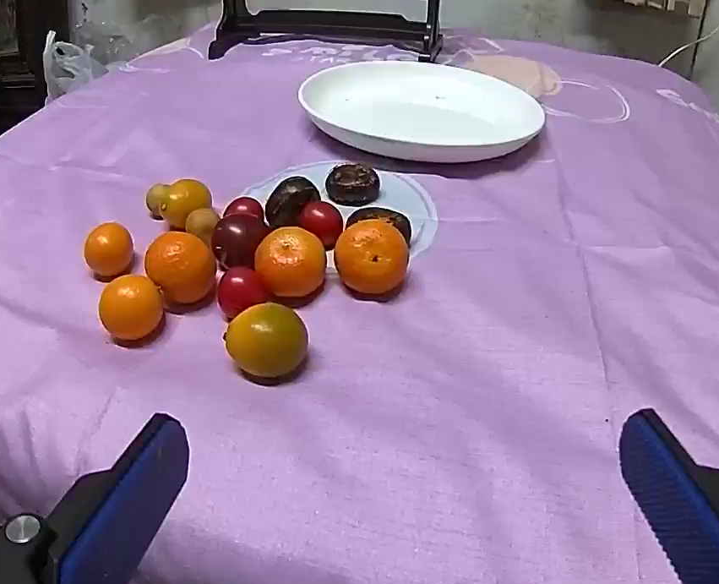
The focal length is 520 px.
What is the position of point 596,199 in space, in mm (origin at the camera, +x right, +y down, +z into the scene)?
(202, -79, 406)

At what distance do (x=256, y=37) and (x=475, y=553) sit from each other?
83.3 centimetres

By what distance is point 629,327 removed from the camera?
283mm

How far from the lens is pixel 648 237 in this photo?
358 millimetres

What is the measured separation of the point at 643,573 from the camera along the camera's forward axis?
0.534ft

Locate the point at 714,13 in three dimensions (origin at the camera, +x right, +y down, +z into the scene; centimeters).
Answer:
(92.7, -73.6, 99.1)

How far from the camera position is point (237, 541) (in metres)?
0.187

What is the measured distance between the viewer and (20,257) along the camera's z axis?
1.138ft

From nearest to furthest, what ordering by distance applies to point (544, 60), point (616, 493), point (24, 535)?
point (24, 535) < point (616, 493) < point (544, 60)

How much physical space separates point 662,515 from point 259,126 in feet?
1.682

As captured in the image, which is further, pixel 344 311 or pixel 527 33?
pixel 527 33

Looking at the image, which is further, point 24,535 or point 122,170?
point 122,170

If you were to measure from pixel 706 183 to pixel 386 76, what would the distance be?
39.0 cm

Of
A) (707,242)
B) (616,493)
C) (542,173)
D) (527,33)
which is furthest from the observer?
(527,33)

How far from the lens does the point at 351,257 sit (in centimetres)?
30.2

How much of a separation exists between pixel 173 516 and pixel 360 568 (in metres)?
0.079

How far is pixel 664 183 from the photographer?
0.429m

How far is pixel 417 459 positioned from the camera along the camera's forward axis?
0.698ft

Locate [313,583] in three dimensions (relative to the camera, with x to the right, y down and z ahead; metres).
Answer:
(-0.020, 0.112, 0.178)

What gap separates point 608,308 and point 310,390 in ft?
0.616

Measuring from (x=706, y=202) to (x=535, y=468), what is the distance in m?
0.357

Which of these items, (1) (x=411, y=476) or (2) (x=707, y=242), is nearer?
(1) (x=411, y=476)

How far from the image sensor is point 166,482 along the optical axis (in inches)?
3.94
